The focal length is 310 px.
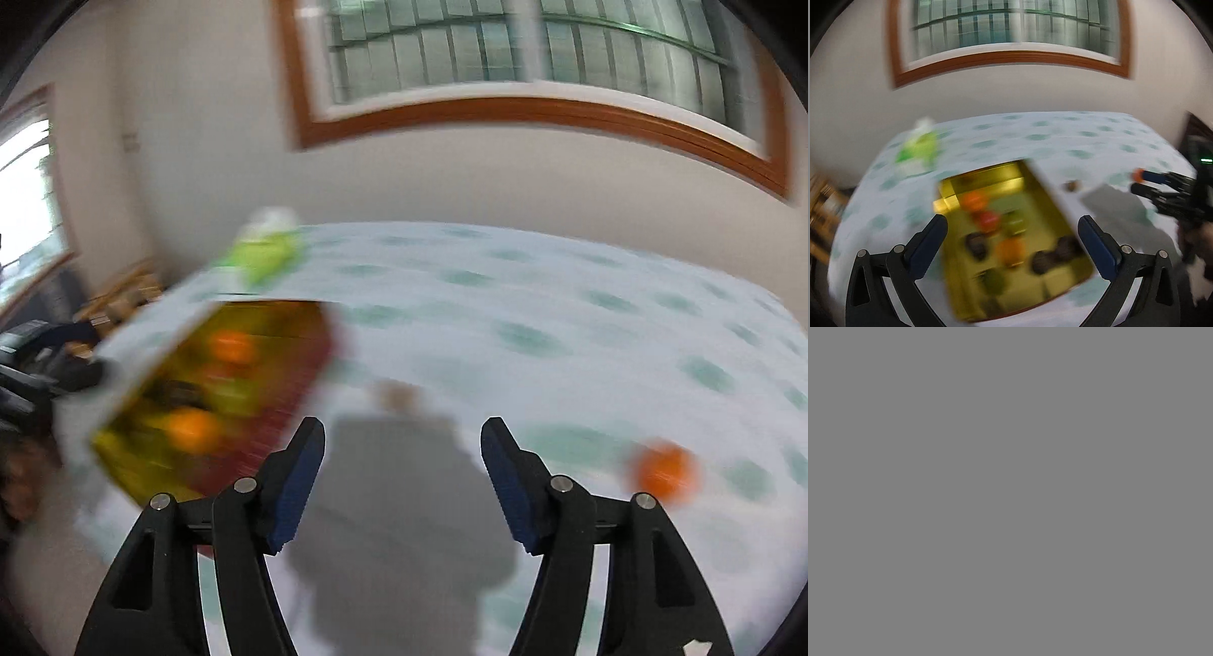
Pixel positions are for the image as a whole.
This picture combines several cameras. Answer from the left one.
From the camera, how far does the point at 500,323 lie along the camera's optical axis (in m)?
0.305

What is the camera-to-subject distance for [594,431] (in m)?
0.188

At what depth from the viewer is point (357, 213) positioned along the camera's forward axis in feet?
2.987

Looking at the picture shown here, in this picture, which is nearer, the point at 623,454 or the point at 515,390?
the point at 623,454

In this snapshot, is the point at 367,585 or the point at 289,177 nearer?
the point at 367,585

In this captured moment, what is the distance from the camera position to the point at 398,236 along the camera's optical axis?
1.814ft

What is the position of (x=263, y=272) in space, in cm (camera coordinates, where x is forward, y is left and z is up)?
(44.9, 22.0, 11.1)

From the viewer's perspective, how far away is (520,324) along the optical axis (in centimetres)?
29.9

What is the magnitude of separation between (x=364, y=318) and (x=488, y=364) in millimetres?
150

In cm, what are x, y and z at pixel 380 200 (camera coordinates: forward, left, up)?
(84.5, 6.4, 42.0)

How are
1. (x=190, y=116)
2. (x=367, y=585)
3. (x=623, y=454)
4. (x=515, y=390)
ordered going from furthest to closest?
(x=190, y=116), (x=515, y=390), (x=623, y=454), (x=367, y=585)

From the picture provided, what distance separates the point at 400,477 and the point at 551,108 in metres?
0.751

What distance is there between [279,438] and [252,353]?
139 millimetres

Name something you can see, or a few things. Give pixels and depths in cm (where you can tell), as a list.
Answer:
- small orange fruit (663, 473)
- table (556, 323): 29.3 cm
- small brown fruit (400, 394): 24.8 cm
- tray (303, 383): 23.0 cm

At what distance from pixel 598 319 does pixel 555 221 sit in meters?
0.472

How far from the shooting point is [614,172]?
0.501m

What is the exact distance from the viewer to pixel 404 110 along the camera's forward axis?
0.642 meters

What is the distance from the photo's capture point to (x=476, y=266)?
41.3 centimetres
